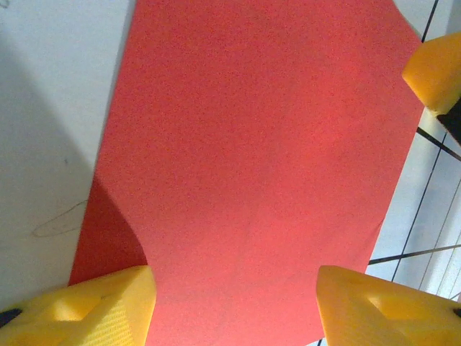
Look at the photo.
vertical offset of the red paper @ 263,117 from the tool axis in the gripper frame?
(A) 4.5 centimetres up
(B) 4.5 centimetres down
A
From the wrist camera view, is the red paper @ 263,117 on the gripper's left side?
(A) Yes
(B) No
B
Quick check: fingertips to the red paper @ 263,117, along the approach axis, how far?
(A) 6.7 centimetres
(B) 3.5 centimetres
B
